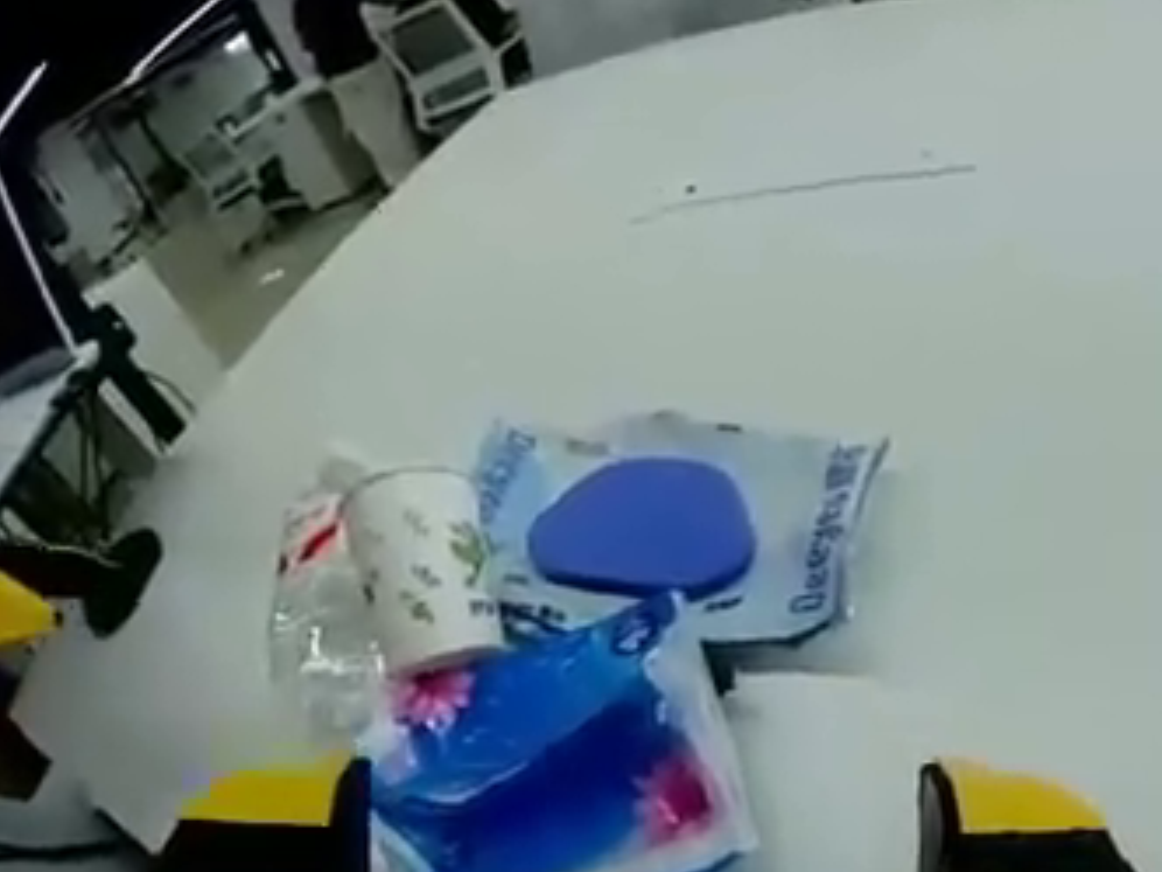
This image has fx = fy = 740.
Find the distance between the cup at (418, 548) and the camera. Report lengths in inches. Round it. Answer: I'd say 12 in.
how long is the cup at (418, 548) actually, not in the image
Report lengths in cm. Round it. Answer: I'd put the cup at (418, 548) at 8 cm.
